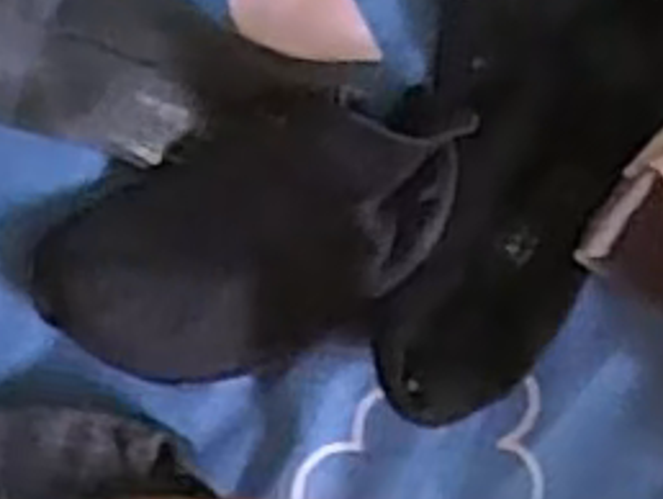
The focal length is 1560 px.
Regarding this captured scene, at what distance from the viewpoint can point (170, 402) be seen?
2.024 feet

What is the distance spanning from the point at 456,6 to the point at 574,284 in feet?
0.384

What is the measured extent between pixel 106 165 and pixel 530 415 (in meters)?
0.191

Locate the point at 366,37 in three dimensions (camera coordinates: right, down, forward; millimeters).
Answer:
(14, -84, 620)

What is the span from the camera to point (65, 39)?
0.601 m

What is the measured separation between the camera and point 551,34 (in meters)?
0.588

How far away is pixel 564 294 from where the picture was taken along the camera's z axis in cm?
59.3

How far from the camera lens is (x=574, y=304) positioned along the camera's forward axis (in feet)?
1.940

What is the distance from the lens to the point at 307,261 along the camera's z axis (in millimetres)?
580

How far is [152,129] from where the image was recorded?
0.608m

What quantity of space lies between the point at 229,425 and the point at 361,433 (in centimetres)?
5.2

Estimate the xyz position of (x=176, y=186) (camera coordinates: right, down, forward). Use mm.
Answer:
(-61, -25, 621)

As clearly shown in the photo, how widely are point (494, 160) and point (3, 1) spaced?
192 millimetres

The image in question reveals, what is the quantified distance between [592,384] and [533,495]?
49 millimetres

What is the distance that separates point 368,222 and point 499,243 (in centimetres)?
5.7

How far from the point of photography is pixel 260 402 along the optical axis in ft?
2.026

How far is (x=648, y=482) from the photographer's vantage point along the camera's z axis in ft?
1.910

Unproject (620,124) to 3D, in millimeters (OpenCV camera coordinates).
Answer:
(110, -48, 587)
